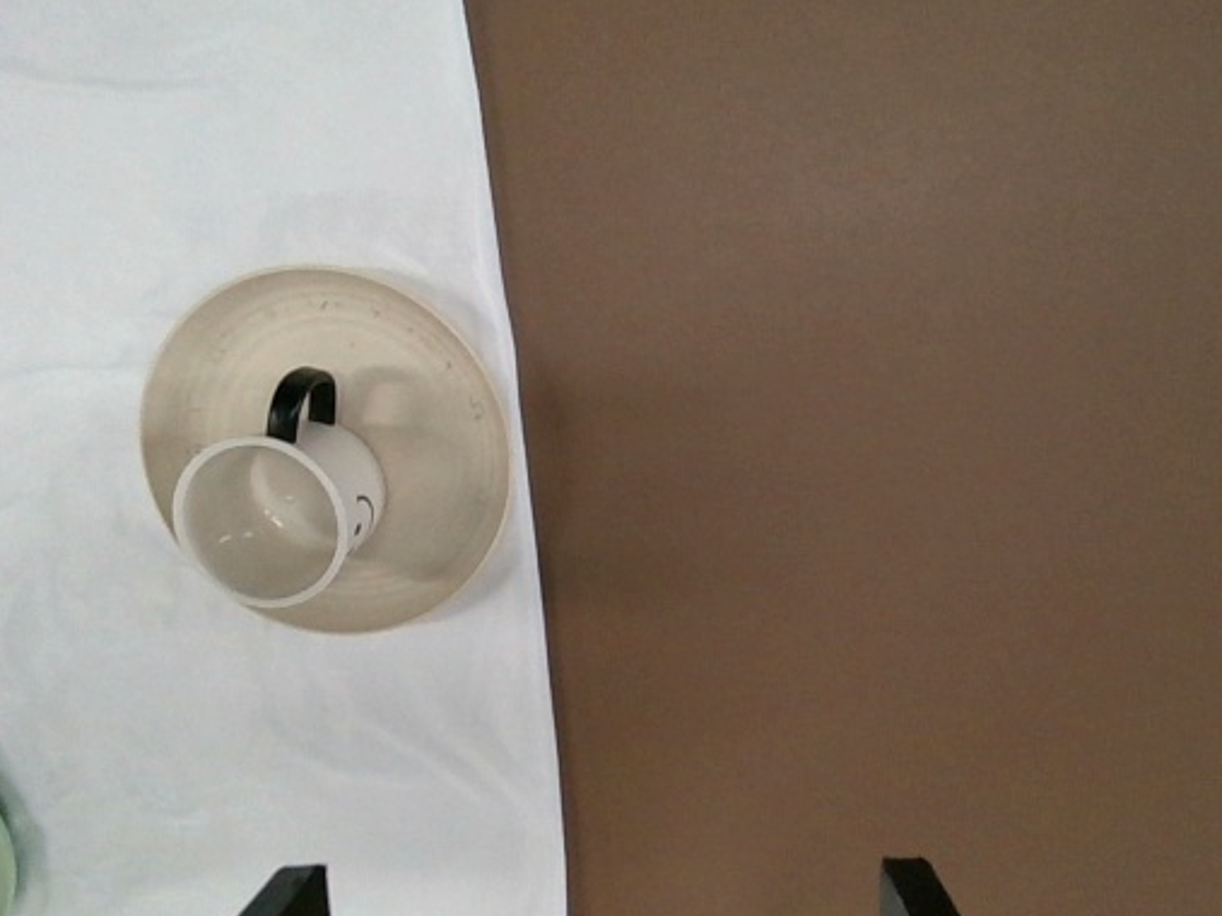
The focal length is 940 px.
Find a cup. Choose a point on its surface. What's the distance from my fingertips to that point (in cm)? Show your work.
Where the fingertips would meet: pixel (607, 878), depth ≈ 16.4 cm
Cup: pixel (273, 509), depth ≈ 58.1 cm
Forward = object depth - fingertip depth = 58.1 - 16.4 = 41.7 cm
Right of the fingertips ≈ -23.6 cm
Down from the fingertips ≈ -7.8 cm
Straight-line distance = sqrt(forward^2 + right^2 + down^2) = sqrt(41.7^2 + (-23.6)^2 + (-7.8)^2) = 48.5 cm
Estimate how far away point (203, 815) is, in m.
0.66
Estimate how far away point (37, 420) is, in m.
0.58
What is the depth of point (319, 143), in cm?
53.5
